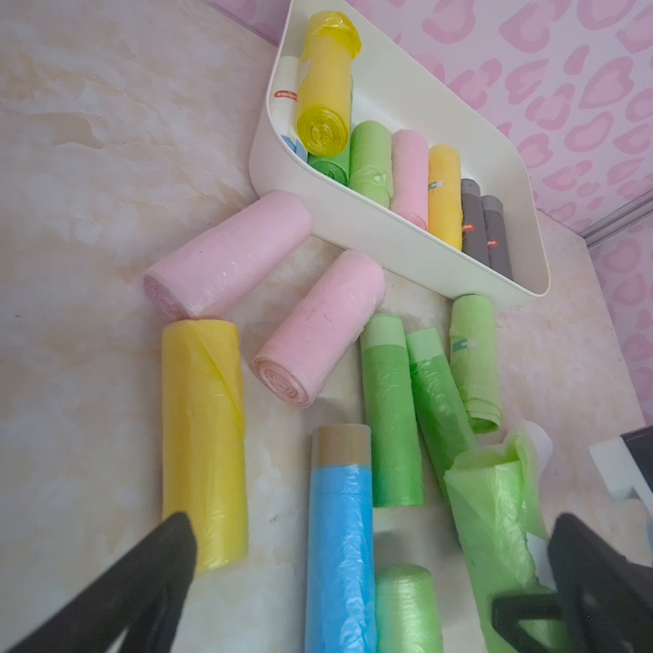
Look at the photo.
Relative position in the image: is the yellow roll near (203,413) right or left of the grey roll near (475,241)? left
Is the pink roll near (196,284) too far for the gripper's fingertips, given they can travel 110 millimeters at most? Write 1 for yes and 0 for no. 1
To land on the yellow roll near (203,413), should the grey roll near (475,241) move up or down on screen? down
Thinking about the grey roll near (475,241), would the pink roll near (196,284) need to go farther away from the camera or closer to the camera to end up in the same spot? farther
